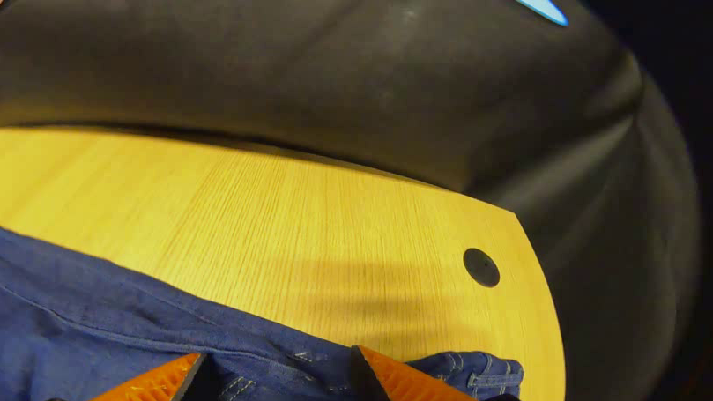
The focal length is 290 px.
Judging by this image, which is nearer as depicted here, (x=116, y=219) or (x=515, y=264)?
(x=116, y=219)

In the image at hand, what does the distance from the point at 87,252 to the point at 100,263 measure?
22 mm

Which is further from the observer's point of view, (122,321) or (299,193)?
(299,193)

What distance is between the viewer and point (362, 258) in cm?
23.9

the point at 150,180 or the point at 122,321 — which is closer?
the point at 122,321

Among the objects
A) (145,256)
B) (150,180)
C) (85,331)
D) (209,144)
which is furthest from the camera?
(209,144)

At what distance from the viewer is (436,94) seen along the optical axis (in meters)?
0.265

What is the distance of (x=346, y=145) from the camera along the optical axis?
12.62 inches

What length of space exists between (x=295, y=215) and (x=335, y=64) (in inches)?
6.51

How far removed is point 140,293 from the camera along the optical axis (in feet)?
0.457

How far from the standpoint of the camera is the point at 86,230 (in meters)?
0.155

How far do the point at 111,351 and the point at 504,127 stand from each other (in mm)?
440

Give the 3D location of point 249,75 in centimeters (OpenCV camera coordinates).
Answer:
(-9.2, -14.1, 23.5)

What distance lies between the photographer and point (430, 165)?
34.7 centimetres

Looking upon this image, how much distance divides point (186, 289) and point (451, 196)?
1.129ft

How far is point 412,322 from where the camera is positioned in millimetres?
208

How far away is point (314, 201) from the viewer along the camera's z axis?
10.81 inches

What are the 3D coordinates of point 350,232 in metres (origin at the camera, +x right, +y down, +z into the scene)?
(-0.005, 0.033, 0.258)

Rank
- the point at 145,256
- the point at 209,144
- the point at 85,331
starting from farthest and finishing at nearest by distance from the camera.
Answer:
the point at 209,144 > the point at 145,256 > the point at 85,331

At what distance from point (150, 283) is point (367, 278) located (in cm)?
17.0

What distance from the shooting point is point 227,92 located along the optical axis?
24.7 centimetres

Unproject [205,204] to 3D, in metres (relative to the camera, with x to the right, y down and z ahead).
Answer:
(-0.133, 0.001, 0.226)

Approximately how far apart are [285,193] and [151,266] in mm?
148
